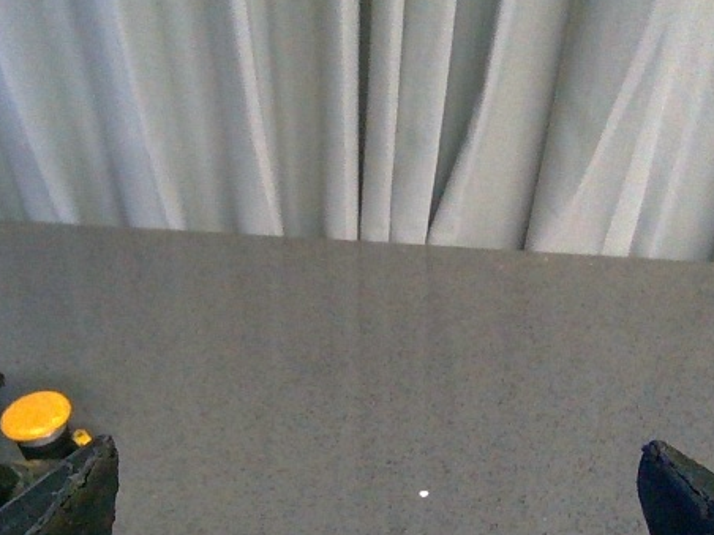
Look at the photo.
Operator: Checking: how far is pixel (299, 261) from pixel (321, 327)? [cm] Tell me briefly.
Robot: The real-world distance between pixel (299, 261) and pixel (321, 327) is approximately 13.2 centimetres.
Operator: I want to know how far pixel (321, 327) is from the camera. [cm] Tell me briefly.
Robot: Pixel (321, 327) appears at a camera distance of 56.1 centimetres.
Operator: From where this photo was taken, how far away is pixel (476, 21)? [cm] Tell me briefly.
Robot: Seen from the camera, pixel (476, 21) lies at a depth of 56.9 centimetres.
